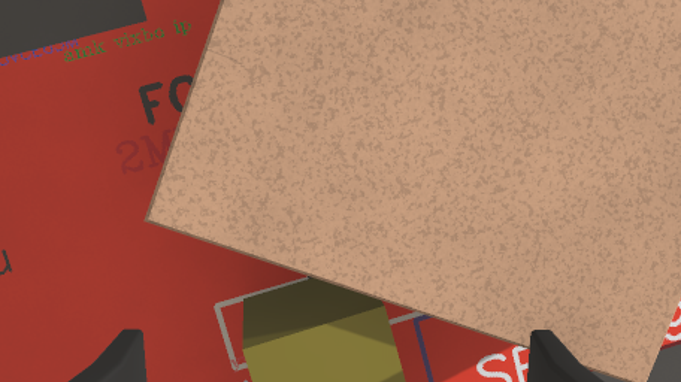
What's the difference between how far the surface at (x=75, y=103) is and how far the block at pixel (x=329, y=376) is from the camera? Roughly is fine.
3 cm.
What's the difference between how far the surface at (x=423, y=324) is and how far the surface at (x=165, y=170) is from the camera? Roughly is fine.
7 cm.
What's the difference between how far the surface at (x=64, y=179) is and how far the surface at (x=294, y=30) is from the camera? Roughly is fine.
5 cm.
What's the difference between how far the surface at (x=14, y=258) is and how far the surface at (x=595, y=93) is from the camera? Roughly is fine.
4 cm.
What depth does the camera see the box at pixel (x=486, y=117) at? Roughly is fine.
16 cm.
